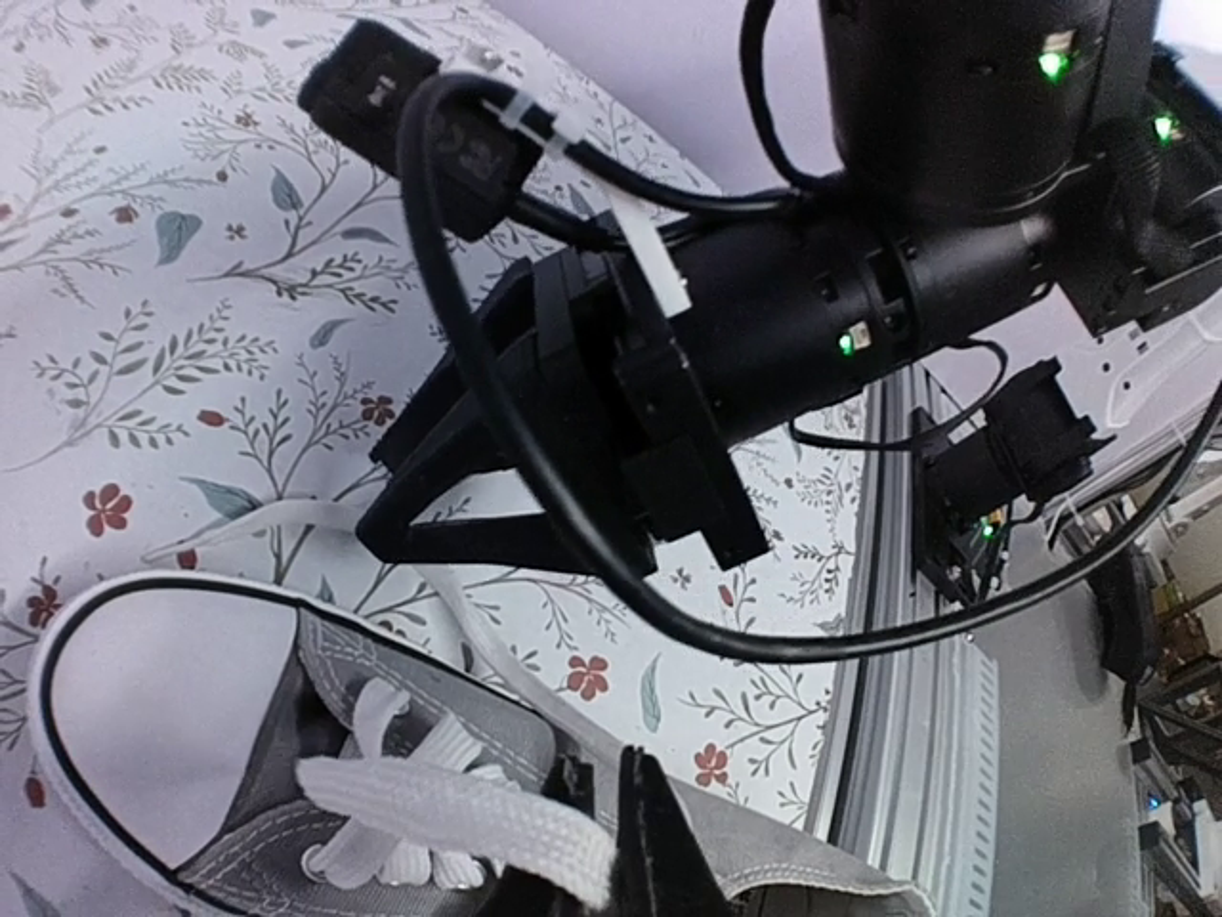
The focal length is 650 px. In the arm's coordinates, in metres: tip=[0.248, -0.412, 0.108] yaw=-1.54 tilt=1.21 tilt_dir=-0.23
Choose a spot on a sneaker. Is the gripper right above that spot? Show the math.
Sneaker: pixel (260, 753)
Where the gripper would land: (408, 819)
Offset right in the image ≈ -0.048 m
Offset up in the image ≈ 0.003 m
Image right, in the arm's axes = (cos(yaw), sin(yaw)) = (cos(-1.54), sin(-1.54)) = (0.031, -1.000)
Image up, in the arm's axes = (-sin(yaw), cos(yaw)) = (1.000, 0.031)
Move = offset right × image right + offset up × image up = -0.048 × (0.031, -1.000) + 0.003 × (1.000, 0.031) = (0.002, 0.048) m
Goal = tip + move = (0.248, -0.412) + (0.002, 0.048) = (0.250, -0.364) m
Distance to move = √(0.002² + 0.048²) = 0.048 m
Lined up (within 0.02 m)? 0.048 ≥ 0.02, so no
